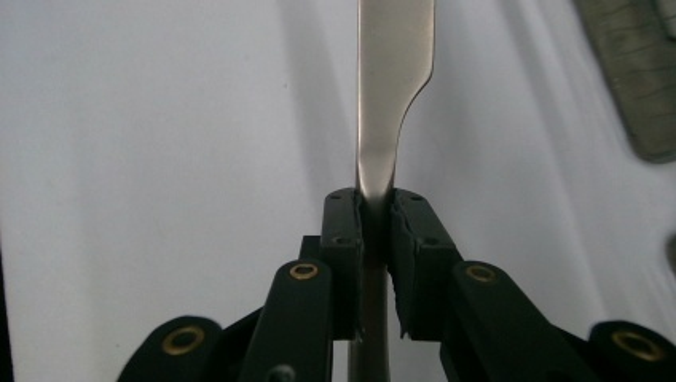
Judging by eye, the point at (83, 128) is 14.8 cm from the camera.
Taking depth into account, the point at (354, 333) and the point at (405, 50) are 6.6 cm apart.
The estimated depth of the point at (278, 85) from the camera is 15.1 cm.
Between the point at (405, 50) and the point at (633, 159), the nearer to the camera turns out to be the point at (405, 50).
The point at (558, 140) lies at roughly 14.6 cm from the camera.
In camera coordinates, the point at (656, 116) has a depth of 12.7 cm.
